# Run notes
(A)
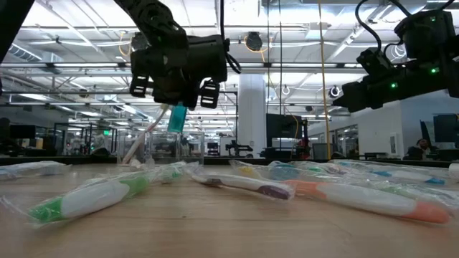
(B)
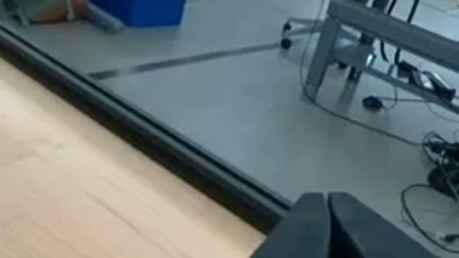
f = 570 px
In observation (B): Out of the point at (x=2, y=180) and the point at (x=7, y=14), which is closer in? The point at (x=2, y=180)
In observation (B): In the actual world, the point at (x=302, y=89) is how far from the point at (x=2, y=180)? 105.1 in
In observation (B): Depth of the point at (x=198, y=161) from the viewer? 15.2 in
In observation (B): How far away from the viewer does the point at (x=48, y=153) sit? 15.0 in
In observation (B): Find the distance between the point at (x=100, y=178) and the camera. 14.5 in
